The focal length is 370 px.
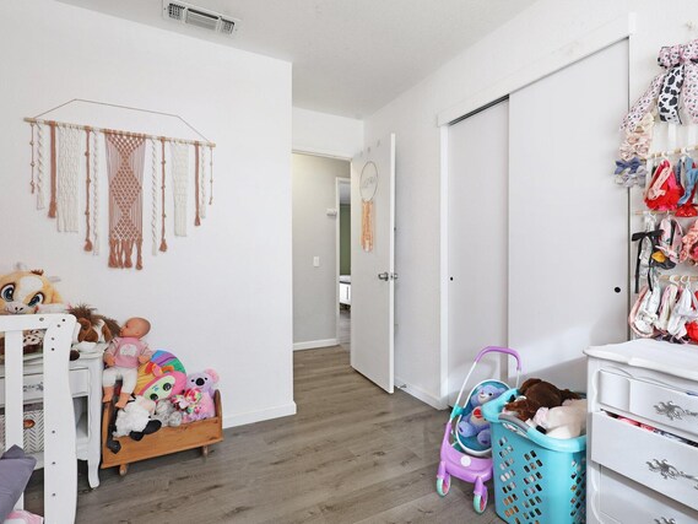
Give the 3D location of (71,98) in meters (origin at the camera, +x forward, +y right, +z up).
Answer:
(2.08, -1.52, 0.90)

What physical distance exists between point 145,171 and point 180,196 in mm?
239

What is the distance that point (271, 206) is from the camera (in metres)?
2.61

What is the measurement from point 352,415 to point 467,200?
5.56ft

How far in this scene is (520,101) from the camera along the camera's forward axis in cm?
208

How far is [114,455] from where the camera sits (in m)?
1.89

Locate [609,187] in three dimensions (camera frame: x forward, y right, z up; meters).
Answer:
(1.66, 1.17, 0.34)

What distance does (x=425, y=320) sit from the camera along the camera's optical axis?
9.48 feet

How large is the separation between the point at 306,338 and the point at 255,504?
285 centimetres

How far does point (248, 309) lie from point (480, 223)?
1.65 m

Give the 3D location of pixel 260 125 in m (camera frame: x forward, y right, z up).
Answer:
(2.57, -0.60, 0.93)

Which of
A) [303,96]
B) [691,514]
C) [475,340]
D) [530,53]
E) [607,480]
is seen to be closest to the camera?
[691,514]

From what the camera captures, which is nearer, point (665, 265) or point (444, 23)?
point (665, 265)

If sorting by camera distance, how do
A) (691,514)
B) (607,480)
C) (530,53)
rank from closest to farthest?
(691,514), (607,480), (530,53)

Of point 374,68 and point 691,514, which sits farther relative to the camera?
point 374,68

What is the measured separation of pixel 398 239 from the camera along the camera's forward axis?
3.23m

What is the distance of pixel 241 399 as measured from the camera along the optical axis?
254 cm

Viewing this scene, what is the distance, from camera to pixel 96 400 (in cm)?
181

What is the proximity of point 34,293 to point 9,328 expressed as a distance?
0.92 m

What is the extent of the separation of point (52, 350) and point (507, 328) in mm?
2141

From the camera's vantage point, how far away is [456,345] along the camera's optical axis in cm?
264

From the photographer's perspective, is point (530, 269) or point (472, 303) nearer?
point (530, 269)

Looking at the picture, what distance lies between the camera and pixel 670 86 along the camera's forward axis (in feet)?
4.58
